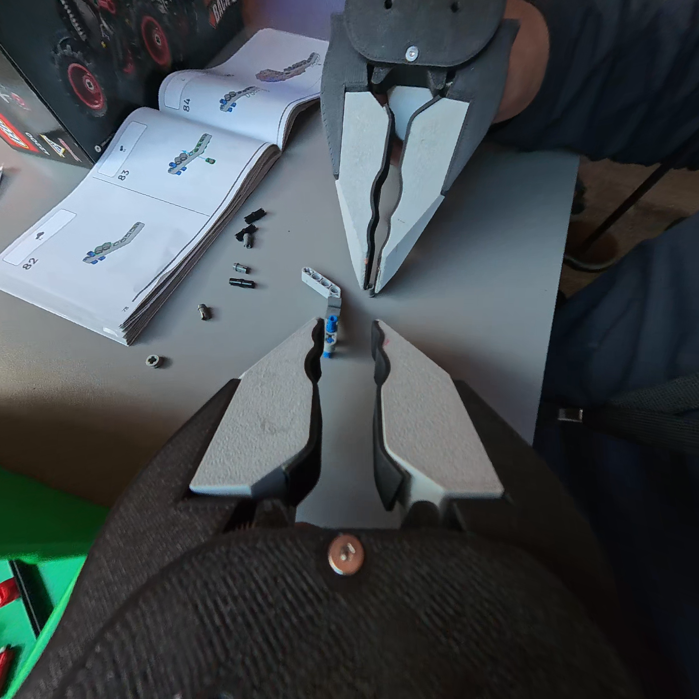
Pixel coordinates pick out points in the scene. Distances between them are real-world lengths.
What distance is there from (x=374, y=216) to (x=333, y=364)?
8.8 centimetres

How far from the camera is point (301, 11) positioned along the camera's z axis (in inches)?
14.09

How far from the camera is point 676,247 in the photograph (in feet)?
0.62

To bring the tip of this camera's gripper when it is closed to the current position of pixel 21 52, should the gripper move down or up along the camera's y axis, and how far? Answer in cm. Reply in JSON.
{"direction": "up", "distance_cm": 16.8}

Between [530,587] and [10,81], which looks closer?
[530,587]

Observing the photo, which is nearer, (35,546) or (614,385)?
(35,546)

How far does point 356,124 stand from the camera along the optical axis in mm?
155

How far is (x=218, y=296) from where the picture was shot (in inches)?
7.70

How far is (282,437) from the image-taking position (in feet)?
0.25

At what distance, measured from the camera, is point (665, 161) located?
0.841 ft

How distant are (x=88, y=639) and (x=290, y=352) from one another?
7.8cm

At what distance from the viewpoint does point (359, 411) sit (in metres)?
0.17

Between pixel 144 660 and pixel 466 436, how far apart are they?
0.07 meters

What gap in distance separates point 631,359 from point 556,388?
0.05 m

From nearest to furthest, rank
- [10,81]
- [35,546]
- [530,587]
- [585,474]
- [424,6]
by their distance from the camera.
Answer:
[530,587], [35,546], [424,6], [585,474], [10,81]

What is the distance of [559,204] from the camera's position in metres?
0.23

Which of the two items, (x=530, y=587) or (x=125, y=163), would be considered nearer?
(x=530, y=587)

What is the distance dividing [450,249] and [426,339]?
0.08 meters

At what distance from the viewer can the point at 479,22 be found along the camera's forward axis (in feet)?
0.42

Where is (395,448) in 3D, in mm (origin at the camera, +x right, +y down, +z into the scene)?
(11, 24, 72)

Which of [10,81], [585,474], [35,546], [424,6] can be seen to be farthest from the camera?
[10,81]

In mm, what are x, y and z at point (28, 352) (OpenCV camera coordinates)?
(-195, 2, 179)

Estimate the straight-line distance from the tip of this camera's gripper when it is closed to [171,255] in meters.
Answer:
0.14

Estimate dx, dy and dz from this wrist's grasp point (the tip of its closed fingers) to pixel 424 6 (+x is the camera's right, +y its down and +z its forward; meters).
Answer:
(0.034, -0.140, -0.020)

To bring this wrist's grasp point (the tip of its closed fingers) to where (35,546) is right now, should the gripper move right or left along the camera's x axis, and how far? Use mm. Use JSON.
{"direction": "left", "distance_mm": 77}

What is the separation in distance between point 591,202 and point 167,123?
1637 millimetres

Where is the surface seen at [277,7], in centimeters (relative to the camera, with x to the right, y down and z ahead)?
(-8.9, -42.4, 36.3)
